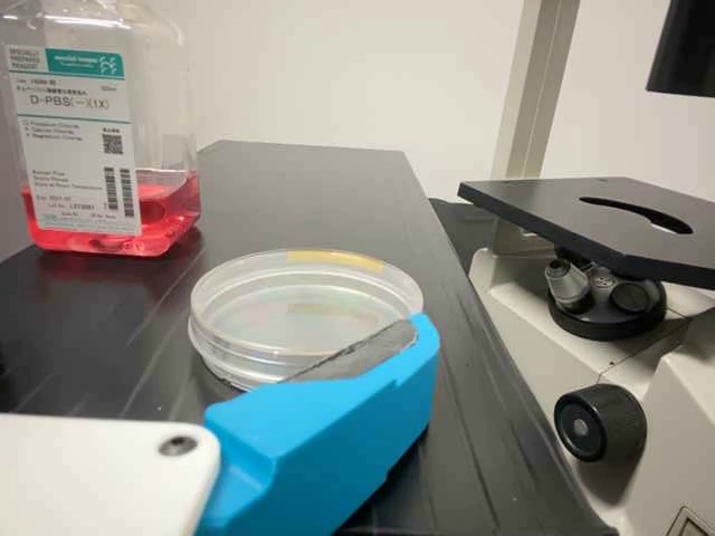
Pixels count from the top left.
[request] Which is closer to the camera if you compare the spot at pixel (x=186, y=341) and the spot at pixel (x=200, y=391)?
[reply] the spot at pixel (x=200, y=391)
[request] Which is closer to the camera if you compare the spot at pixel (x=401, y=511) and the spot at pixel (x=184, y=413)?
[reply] the spot at pixel (x=401, y=511)
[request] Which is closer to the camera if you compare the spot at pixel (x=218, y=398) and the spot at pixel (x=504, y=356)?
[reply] the spot at pixel (x=218, y=398)
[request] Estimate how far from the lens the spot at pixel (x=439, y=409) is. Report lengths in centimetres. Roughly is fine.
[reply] 15 cm
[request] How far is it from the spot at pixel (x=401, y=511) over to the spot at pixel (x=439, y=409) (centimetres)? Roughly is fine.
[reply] 4 cm
